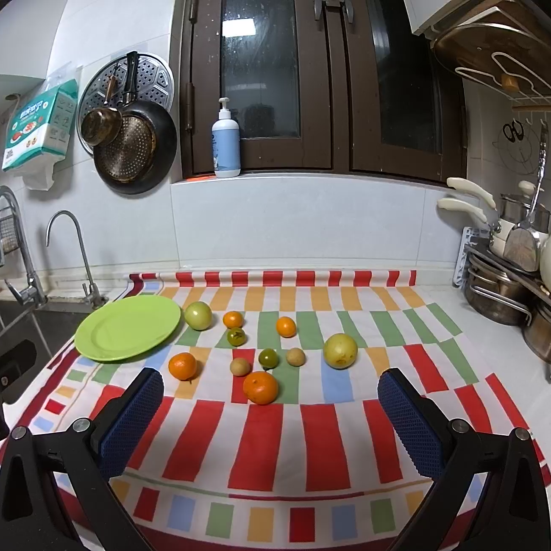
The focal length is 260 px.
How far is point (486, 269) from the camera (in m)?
0.413
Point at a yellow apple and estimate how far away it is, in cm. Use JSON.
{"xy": [340, 350], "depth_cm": 33.6}
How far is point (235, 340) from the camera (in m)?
0.401
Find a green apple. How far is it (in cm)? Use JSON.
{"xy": [198, 315], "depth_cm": 43.0}
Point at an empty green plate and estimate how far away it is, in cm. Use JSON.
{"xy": [126, 327], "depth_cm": 44.6}
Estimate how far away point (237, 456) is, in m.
0.234
